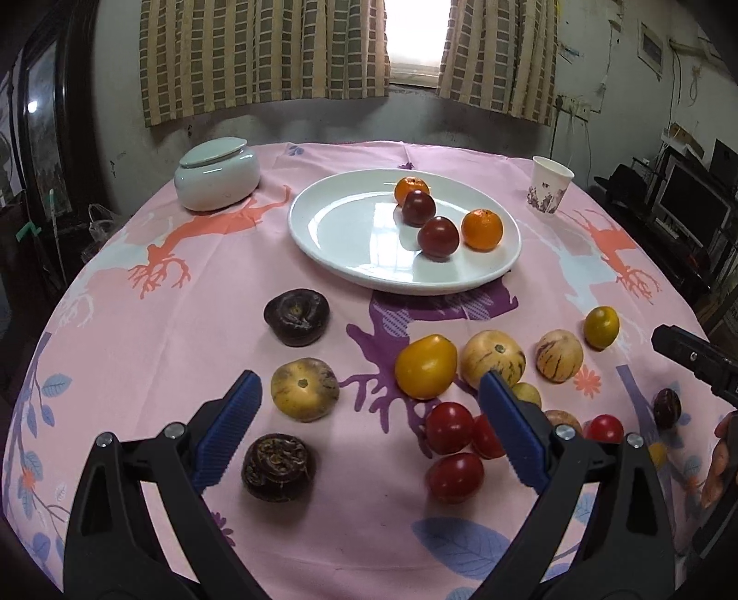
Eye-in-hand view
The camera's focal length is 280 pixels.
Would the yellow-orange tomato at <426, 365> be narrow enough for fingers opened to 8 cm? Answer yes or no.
Yes.
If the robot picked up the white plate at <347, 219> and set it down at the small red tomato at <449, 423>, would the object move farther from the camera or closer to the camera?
Closer.
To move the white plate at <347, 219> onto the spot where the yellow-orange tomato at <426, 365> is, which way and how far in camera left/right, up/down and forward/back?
5.9 cm to the right, 12.8 cm down, 16.0 cm back.
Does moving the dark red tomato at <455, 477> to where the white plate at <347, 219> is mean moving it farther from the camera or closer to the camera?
Farther.
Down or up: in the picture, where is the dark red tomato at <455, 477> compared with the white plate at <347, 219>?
Down.
